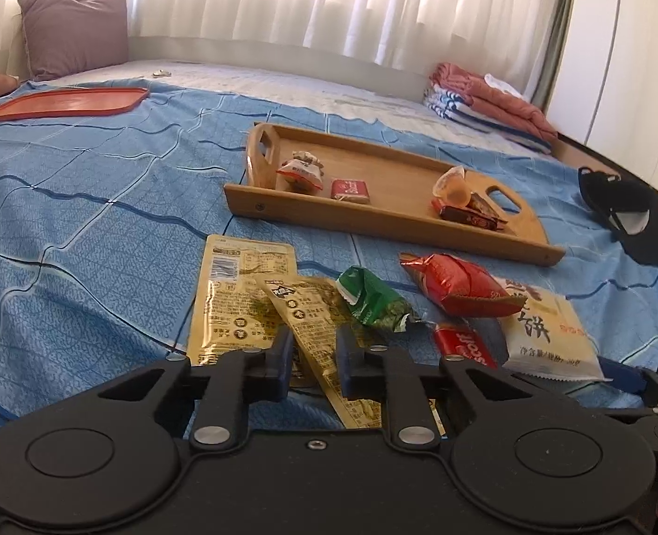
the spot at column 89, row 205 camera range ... 0.24 metres
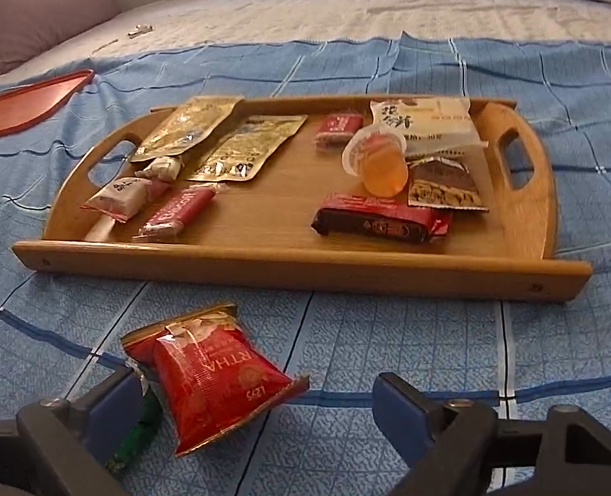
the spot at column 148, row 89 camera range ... 0.63 metres
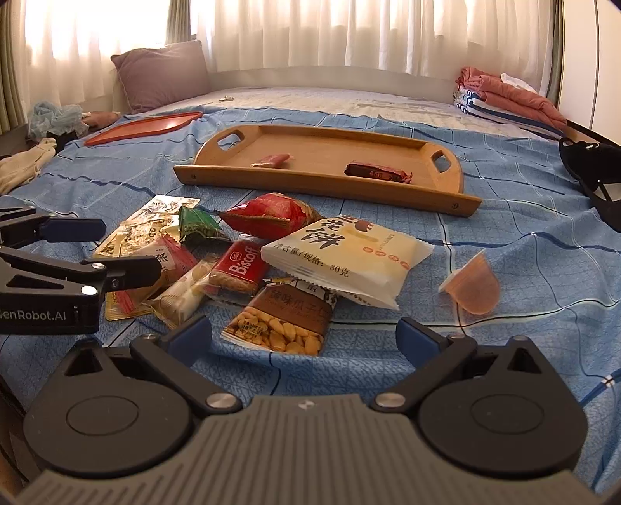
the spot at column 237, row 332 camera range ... 0.16 metres
